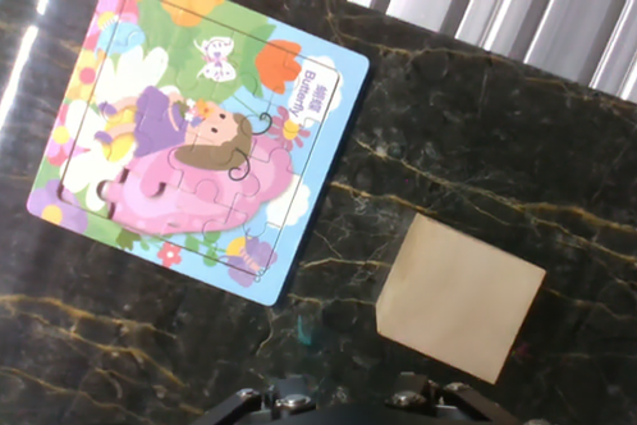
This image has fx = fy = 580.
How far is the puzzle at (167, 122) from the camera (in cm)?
31.8
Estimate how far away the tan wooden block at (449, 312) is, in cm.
26.9
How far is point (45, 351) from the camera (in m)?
0.33
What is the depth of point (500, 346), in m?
0.27
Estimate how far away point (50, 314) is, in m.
0.33
